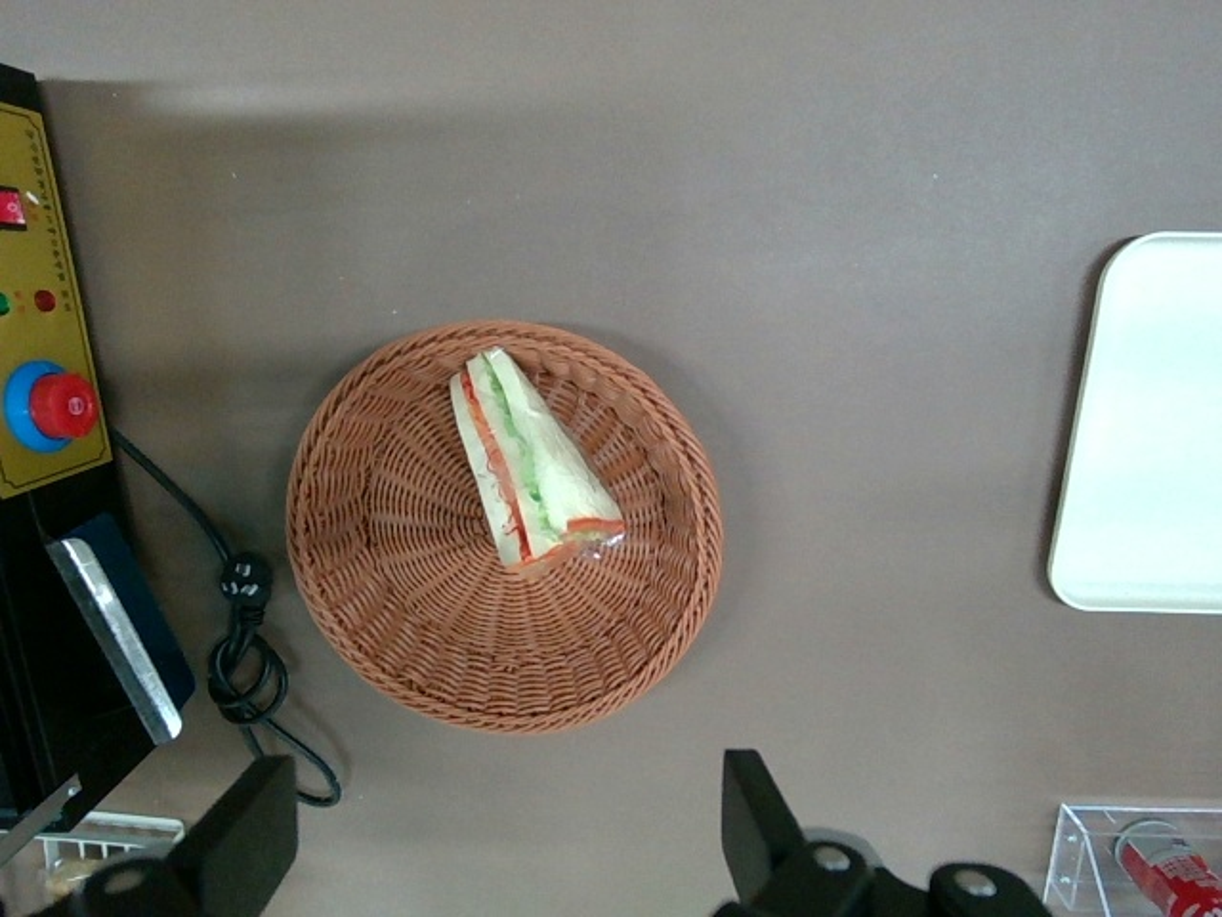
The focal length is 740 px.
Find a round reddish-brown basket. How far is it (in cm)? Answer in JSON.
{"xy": [384, 633], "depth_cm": 53.9}
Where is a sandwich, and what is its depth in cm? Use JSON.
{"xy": [529, 465], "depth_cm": 43.0}
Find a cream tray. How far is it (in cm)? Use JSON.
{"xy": [1156, 423], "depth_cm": 50.7}
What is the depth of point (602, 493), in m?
0.458
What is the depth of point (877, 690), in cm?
57.1
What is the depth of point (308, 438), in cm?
48.3
